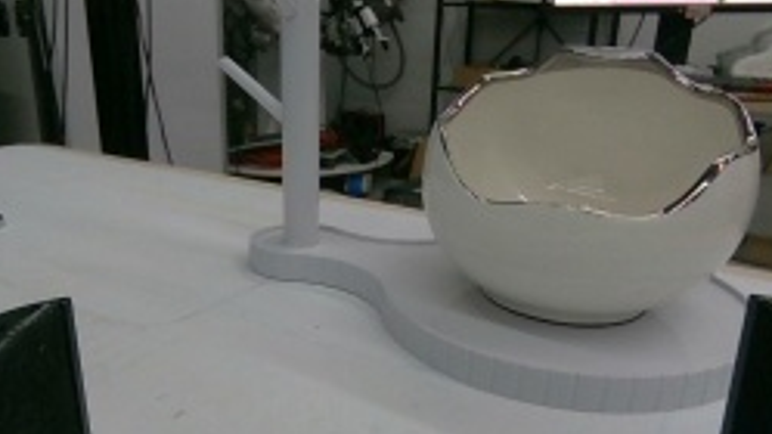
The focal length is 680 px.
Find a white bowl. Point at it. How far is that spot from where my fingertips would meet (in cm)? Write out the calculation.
Where the fingertips would meet: pixel (384, 336), depth ≈ 11.2 cm
White bowl: pixel (593, 159), depth ≈ 31.8 cm
Forward = object depth - fingertip depth = 31.8 - 11.2 = 20.6 cm
Right of the fingertips ≈ 11.5 cm
Down from the fingertips ≈ -7.1 cm
Distance = sqrt(forward^2 + right^2 + down^2) = sqrt(20.6^2 + 11.5^2 + (-7.1)^2) = 24.6 cm
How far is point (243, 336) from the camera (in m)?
0.303
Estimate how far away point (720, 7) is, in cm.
145.8
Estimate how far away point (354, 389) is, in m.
0.261
